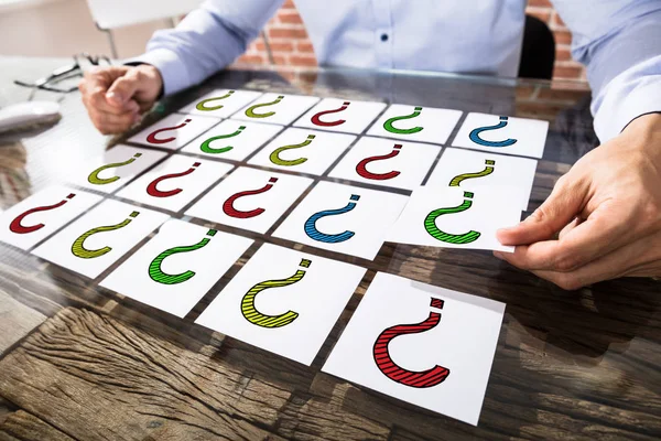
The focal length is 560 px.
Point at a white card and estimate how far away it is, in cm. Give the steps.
Pixel: (421, 345)
Edges: (344, 330), (491, 361)
Apparent size = sqrt((491 - 344)^2 + (361 - 330)^2) = 150 px
True size: about 9.2 cm
Distance = focal length * true size / apparent size = 560 * 9.2 / 150 = 34.3 cm
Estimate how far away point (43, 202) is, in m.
0.505
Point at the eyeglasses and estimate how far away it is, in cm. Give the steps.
Pixel: (66, 74)
Edges: (15, 84), (107, 57)
Apparent size = sqrt((107 - 15)^2 + (84 - 57)^2) = 96 px
True size: about 13.9 cm
Distance = focal length * true size / apparent size = 560 * 13.9 / 96 = 81.1 cm
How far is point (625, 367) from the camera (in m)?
0.320
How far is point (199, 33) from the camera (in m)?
0.745
